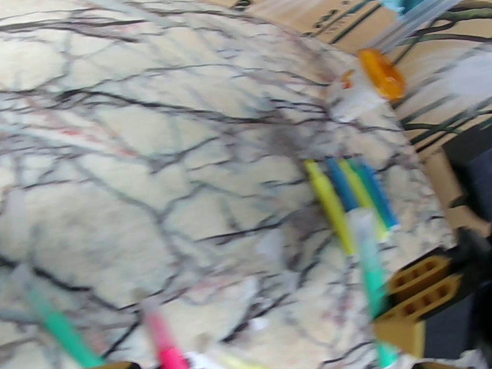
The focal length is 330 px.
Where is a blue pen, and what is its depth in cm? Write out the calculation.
Position in the image: (366, 173)
Opposite edges: (355, 157), (396, 227)
Apparent size = sqrt((396 - 355)^2 + (227 - 157)^2) = 81 px
Physical size: about 11.7 cm
Depth = focal length * physical size / apparent size = 330 * 11.7 / 81 = 47.7 cm
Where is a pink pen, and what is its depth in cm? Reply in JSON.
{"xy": [174, 363], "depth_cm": 18.6}
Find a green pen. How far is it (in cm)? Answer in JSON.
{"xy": [53, 320], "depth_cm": 14.8}
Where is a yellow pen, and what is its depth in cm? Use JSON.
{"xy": [217, 351], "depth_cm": 22.2}
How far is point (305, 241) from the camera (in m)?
0.327
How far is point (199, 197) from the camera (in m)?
0.265
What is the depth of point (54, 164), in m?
0.190
